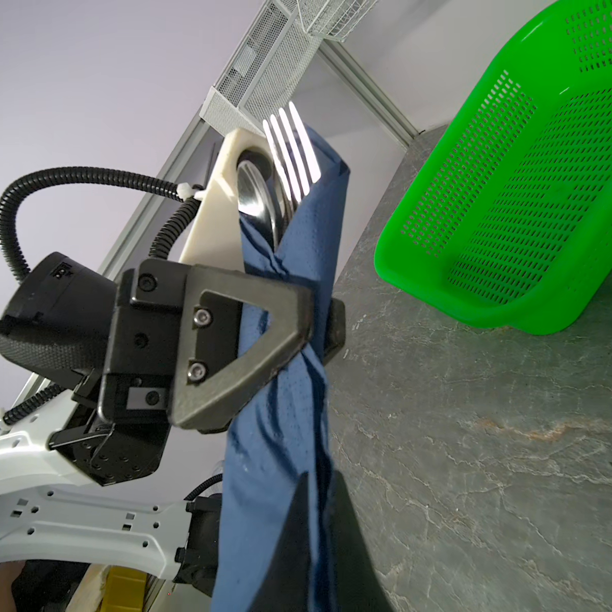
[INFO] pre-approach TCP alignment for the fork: 0.6 cm to the left and 6.9 cm up
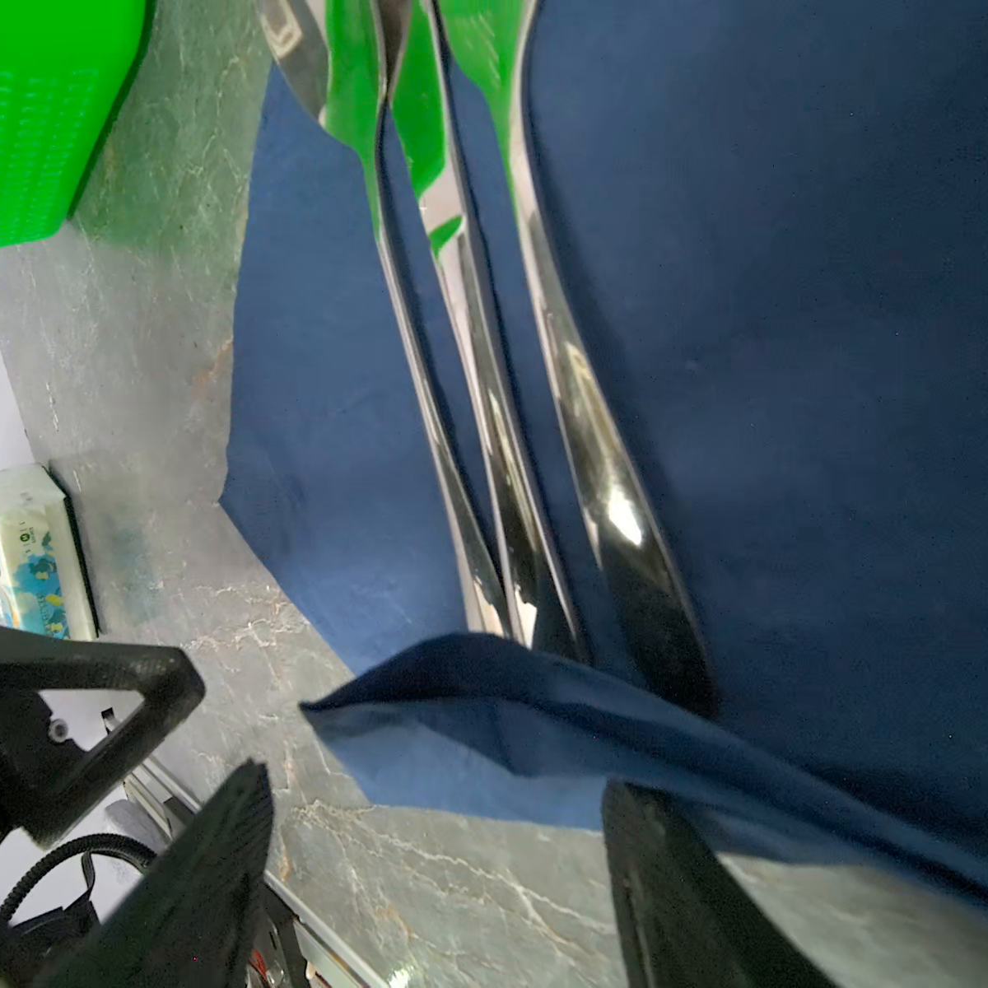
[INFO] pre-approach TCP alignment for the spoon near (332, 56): 2.1 cm to the left and 10.9 cm up
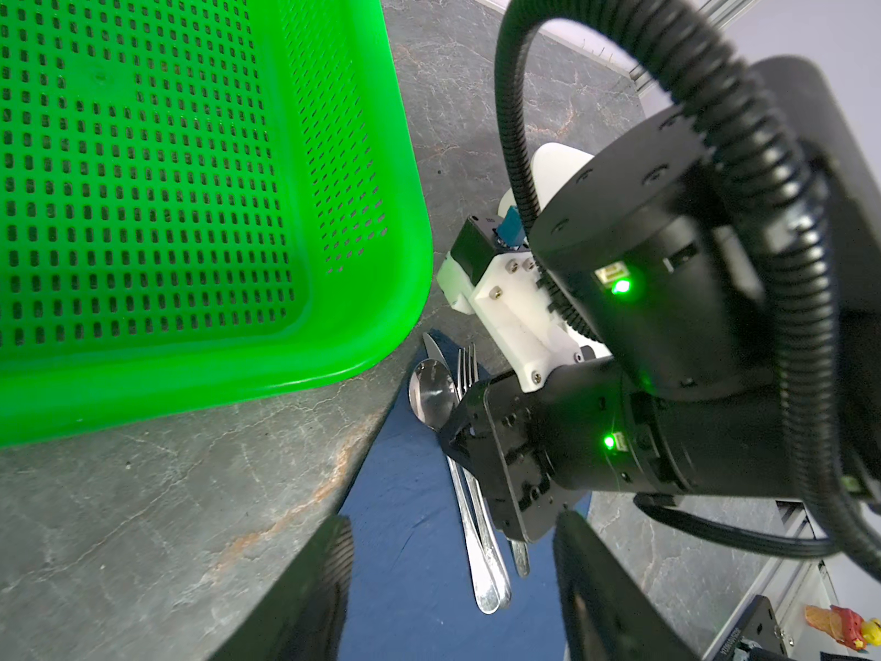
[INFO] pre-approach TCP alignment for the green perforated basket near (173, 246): 15.0 cm to the left and 3.2 cm up
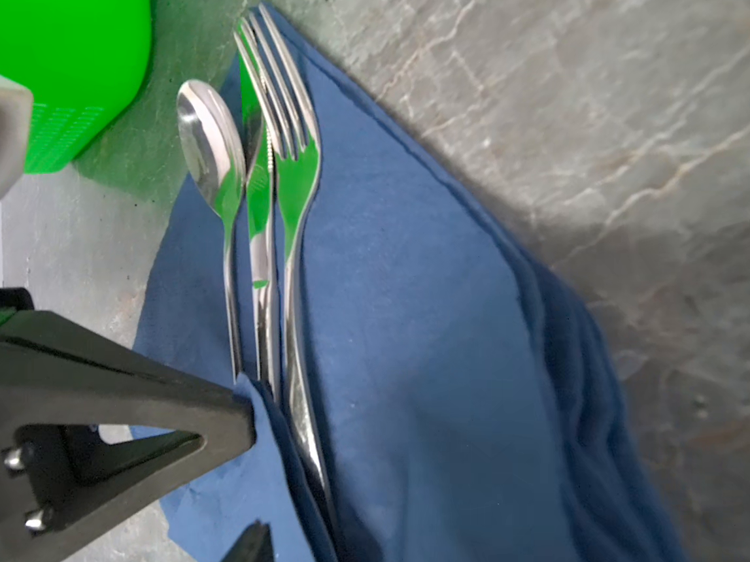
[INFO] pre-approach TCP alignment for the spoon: 5.7 cm to the left and 6.8 cm up
